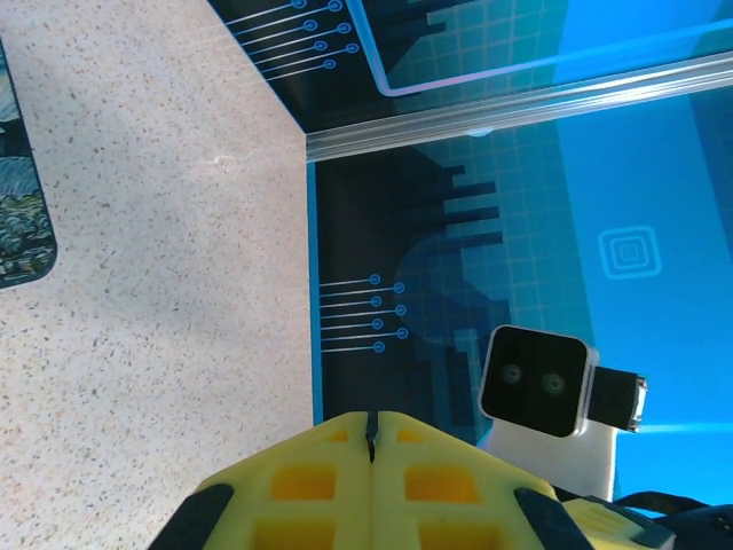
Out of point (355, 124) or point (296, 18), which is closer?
point (296, 18)

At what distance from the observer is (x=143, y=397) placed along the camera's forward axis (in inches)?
12.93

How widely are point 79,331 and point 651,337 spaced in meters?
0.67

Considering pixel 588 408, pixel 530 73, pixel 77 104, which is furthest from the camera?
pixel 530 73

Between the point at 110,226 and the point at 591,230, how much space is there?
24.89 inches

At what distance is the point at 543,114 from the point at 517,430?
0.66 metres

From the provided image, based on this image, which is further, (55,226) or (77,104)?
(77,104)

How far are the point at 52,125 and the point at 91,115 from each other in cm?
3.6

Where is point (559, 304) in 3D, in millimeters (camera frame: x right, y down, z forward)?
(286, 44, 659)

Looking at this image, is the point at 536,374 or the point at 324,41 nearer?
the point at 536,374

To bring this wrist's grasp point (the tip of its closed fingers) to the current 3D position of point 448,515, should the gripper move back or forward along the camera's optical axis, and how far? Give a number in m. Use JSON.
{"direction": "back", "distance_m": 0.036}

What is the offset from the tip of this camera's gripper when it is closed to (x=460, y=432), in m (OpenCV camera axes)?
(0.137, 0.197, 0.558)

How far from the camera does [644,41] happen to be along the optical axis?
619 mm

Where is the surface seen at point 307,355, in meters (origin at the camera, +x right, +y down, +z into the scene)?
(-0.086, 0.118, 0.650)

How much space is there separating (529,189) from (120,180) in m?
0.59

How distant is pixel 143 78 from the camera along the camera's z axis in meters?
0.37

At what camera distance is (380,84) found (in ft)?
2.22

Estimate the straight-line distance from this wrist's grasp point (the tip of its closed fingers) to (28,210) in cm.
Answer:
17.3

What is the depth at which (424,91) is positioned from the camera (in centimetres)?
70.2

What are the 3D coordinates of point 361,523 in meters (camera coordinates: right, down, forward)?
(-0.001, 0.031, 0.056)

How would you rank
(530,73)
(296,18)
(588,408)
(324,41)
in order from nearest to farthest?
(588,408), (296,18), (324,41), (530,73)

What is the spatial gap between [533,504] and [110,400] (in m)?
0.31

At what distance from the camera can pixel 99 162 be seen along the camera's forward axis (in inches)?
12.30

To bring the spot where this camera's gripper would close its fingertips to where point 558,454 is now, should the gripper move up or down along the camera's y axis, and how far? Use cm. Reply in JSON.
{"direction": "down", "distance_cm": 3.8}

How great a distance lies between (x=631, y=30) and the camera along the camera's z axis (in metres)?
0.60

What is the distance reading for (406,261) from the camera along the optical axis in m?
0.73

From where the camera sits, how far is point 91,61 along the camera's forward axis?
1.037 feet
